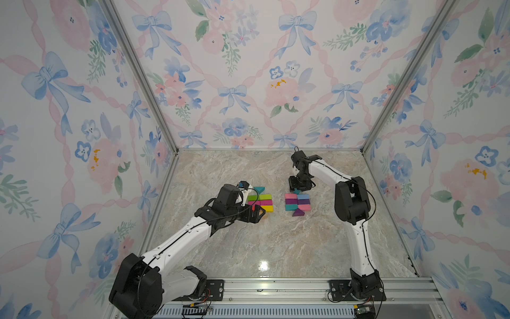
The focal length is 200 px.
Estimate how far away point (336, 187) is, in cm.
62.1
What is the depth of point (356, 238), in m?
0.635
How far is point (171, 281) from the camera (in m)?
0.539
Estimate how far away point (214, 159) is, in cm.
118.5
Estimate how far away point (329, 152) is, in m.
1.223
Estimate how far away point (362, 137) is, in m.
1.207
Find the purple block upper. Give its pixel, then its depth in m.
(288, 201), 0.998 m
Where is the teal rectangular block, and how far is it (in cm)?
(288, 207), 98.6 cm
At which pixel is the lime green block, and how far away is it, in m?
(263, 197), 1.015 m
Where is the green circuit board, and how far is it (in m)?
(366, 310), 0.744 m
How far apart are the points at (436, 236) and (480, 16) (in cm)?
74.7
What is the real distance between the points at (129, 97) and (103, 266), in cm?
67.5
